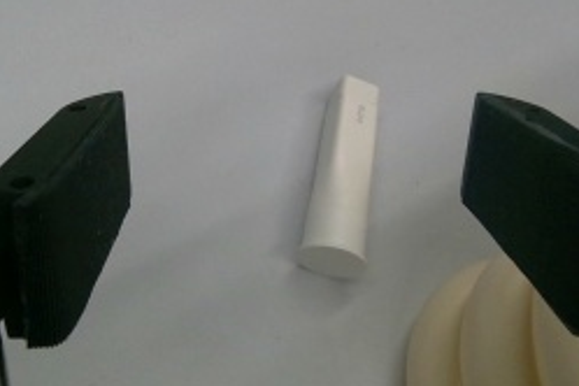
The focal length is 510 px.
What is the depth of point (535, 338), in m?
0.13
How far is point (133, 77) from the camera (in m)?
0.22
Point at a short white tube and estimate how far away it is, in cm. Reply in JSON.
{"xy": [336, 231], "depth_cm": 18.7}
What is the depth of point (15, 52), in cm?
21.3
